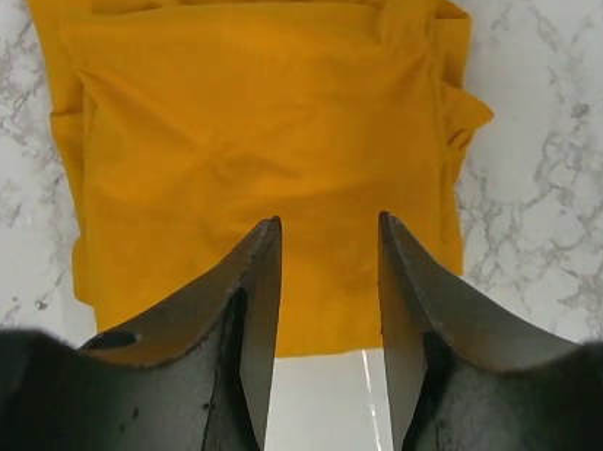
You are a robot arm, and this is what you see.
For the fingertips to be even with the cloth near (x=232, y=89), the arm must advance 131 mm.
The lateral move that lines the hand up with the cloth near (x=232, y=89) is 49 mm left.
